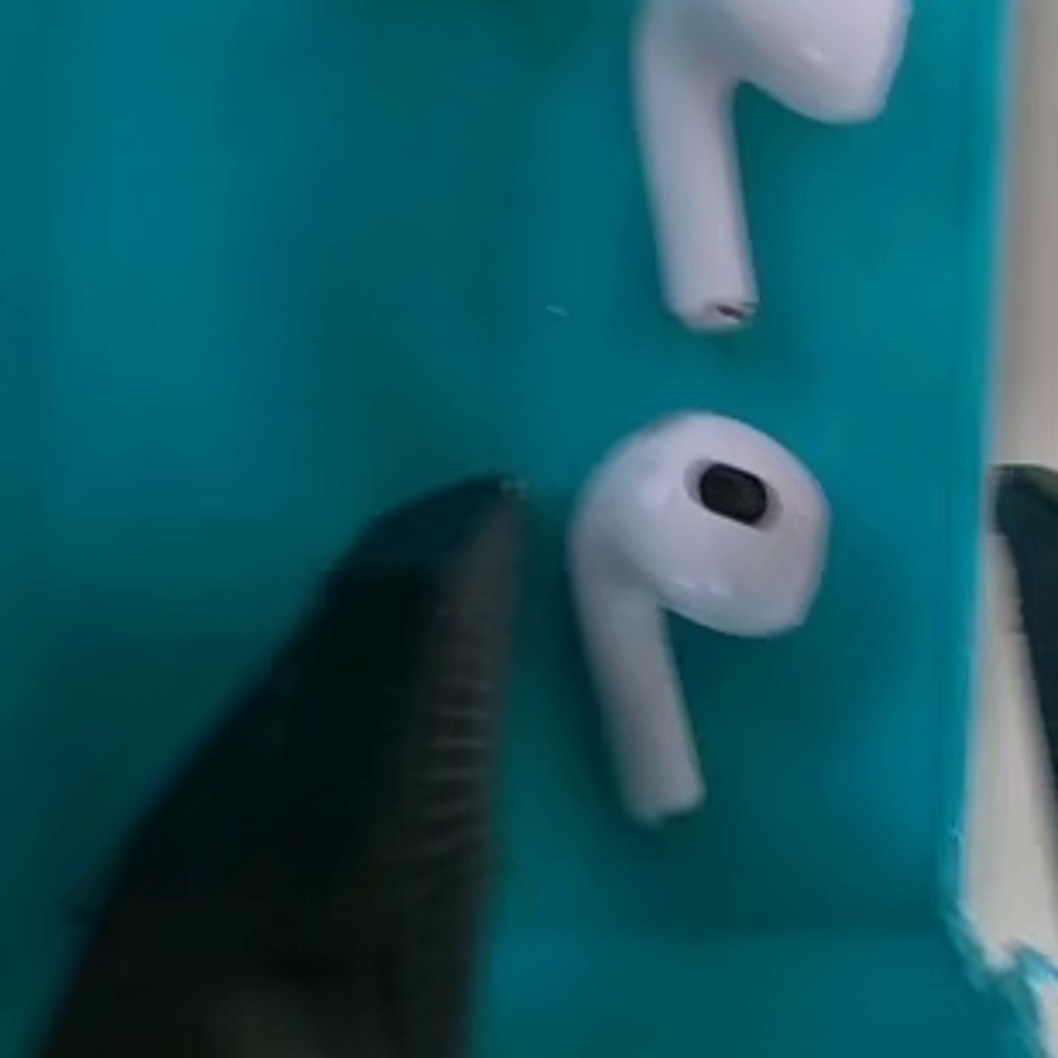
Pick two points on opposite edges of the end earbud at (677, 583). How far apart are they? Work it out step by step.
Physical span: about 2.5 cm
Edge pixels: (605, 708), (763, 434)
Apparent span = sqrt((763 - 605)^2 + (708 - 434)^2) = 316 px
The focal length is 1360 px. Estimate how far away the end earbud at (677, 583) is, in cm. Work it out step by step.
Distance from the camera = focal length * physical span / apparent span = 1360 * 2.5 / 316 = 10.8 cm
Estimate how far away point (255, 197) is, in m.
0.103
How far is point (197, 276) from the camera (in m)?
0.102
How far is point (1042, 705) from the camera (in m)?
0.091
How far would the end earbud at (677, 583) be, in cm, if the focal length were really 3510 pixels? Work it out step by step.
Distance from the camera = focal length * physical span / apparent span = 3510 * 2.5 / 316 = 27.8 cm
